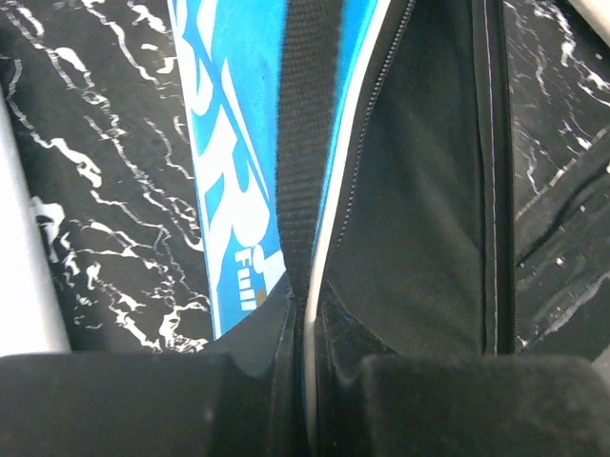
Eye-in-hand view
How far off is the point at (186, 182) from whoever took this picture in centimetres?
35.1
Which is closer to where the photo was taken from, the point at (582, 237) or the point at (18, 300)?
point at (18, 300)
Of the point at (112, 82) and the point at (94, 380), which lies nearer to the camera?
point at (94, 380)
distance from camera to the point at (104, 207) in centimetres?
34.9
